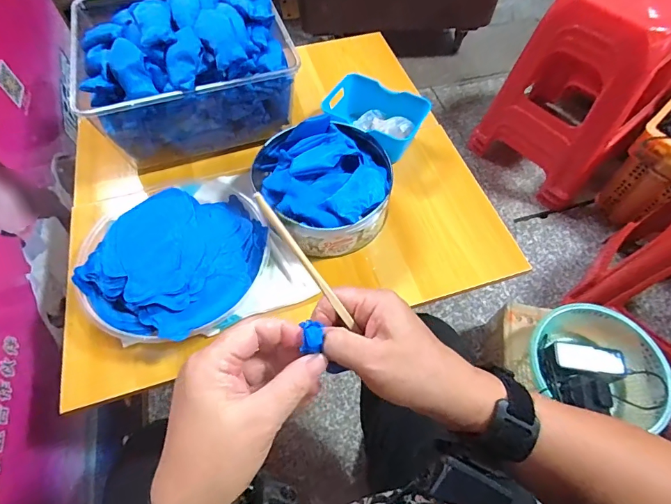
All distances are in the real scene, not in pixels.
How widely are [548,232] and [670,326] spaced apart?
13.71 inches

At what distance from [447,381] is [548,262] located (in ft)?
3.098

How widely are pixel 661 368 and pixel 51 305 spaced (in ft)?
3.390

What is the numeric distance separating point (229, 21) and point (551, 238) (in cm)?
98.2

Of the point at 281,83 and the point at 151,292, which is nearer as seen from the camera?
the point at 151,292

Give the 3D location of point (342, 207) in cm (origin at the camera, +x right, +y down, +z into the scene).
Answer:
(0.8, -5.6, 50.2)

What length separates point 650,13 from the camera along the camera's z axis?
2.759 feet

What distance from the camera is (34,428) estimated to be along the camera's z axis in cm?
54.4

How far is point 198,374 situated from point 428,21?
4.754 feet

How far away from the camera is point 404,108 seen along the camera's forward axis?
63.1cm

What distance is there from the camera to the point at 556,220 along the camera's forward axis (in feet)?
3.716

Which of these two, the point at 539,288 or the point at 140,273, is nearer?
the point at 140,273

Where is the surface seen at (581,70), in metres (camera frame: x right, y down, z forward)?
(0.747, -0.553, 1.188)

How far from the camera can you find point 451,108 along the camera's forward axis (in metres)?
1.376

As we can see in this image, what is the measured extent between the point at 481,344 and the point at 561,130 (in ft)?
1.908

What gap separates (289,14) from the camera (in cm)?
152.4

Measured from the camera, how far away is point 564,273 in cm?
106.2

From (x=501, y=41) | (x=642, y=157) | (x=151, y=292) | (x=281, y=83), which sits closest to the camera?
(x=151, y=292)

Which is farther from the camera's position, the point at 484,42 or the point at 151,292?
the point at 484,42

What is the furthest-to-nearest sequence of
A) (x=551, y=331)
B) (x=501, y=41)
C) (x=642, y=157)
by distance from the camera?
1. (x=501, y=41)
2. (x=642, y=157)
3. (x=551, y=331)

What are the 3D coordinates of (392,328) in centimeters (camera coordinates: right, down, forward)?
(3.9, 5.2, 28.3)

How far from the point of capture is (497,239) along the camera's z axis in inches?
22.27

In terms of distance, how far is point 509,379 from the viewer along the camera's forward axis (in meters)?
0.294
